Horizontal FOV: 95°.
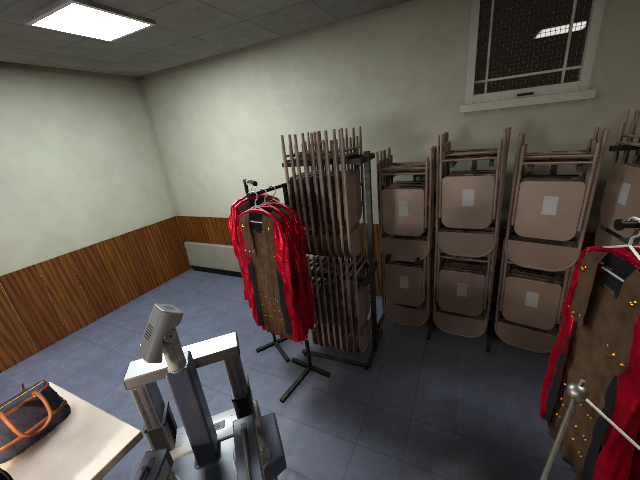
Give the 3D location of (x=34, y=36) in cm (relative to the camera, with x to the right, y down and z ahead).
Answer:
(-229.5, -163.6, 237.2)

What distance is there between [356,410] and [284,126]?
113.88 inches

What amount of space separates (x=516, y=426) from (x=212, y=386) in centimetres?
230.6

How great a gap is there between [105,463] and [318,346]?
1.856 m

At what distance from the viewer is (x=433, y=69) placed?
8.423 feet

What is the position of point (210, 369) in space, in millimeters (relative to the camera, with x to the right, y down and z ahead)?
(-1015, 1200, 2735)

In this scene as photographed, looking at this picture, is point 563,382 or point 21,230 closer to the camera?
point 563,382

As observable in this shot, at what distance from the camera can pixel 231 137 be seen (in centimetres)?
372.3

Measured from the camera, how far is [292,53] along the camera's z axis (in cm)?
303.2

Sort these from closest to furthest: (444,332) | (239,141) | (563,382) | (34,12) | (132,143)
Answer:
(563,382)
(34,12)
(444,332)
(239,141)
(132,143)

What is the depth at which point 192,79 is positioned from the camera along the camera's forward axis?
3.665 m

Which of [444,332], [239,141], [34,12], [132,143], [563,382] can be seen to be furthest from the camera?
[132,143]

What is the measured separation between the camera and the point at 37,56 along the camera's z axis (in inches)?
111.53

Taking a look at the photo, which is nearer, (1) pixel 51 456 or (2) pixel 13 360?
(1) pixel 51 456

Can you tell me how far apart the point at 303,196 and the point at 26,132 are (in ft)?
10.282

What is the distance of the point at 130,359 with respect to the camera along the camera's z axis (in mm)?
2978

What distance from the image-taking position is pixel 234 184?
3973mm

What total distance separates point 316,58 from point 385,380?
306.7cm

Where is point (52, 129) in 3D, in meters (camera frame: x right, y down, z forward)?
(-2.937, -1.213, 3.239)

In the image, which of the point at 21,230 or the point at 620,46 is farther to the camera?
the point at 21,230

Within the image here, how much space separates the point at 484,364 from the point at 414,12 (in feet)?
9.887

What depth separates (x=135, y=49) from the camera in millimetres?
2930

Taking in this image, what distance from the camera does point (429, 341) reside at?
2791 mm
